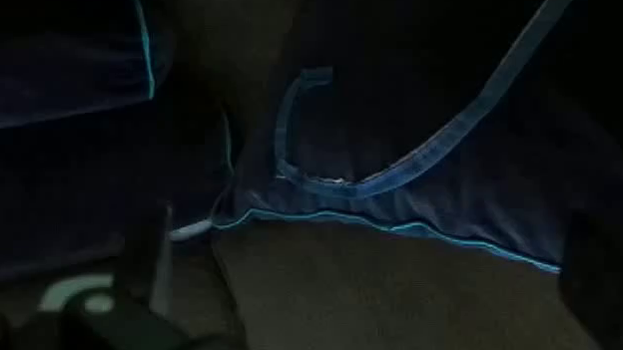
farther from viewpoint the surface at (150, 349) vs the surface at (392, 45):
The surface at (392, 45).
estimated 3D distance, the large square navy pillow seen at (480, 54) to the surface at (392, 45):
3.1 inches.
the large square navy pillow seen at (480, 54) distance from lens:
22.9 inches.
